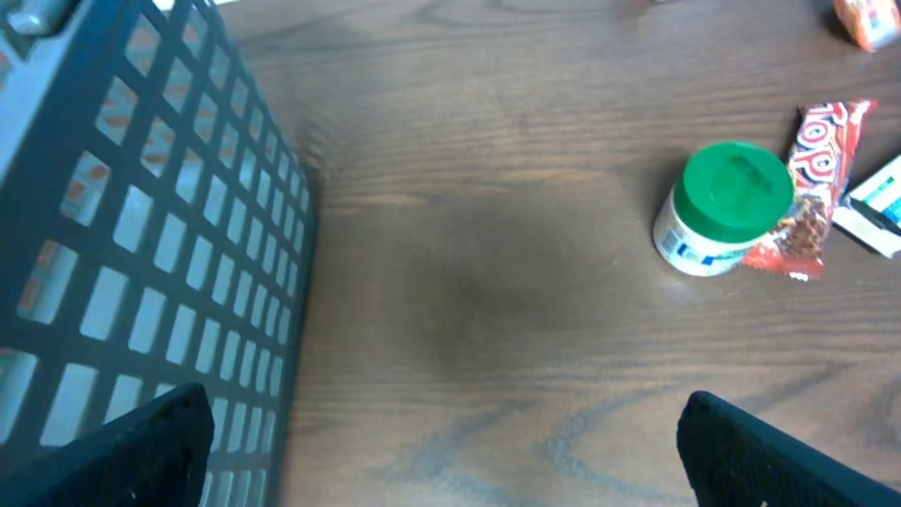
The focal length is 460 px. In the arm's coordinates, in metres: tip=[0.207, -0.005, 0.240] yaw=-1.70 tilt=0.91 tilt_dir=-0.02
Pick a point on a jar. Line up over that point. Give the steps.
Jar: at (729, 197)
Spot straight below the gripper: (500, 457)
Gap right in the picture ≈ 0.153 m
Gap up in the picture ≈ 0.148 m
Picture right, in the arm's axes = (cos(yaw), sin(yaw)) = (cos(-1.70), sin(-1.70)) = (-0.129, -0.992)
Picture up, in the arm's axes = (-sin(yaw), cos(yaw)) = (0.992, -0.129)
Move = gap right * picture right + gap up * picture up = 0.153 * (-0.129, -0.992) + 0.148 * (0.992, -0.129) = (0.127, -0.171) m
Target = tip + move = (0.207, -0.005) + (0.127, -0.171) = (0.334, -0.176) m
Length of the move = sqrt(0.127^2 + (-0.171)^2) = 0.213 m
Lined up before the move (within 0.02 m)? 0.213 >= 0.02, so no
